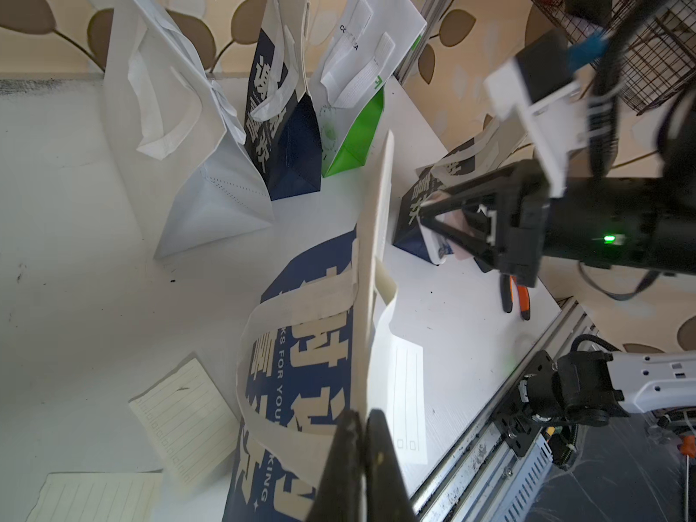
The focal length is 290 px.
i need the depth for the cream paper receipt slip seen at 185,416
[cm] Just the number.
31.0
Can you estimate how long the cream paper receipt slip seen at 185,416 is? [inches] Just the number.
4.0
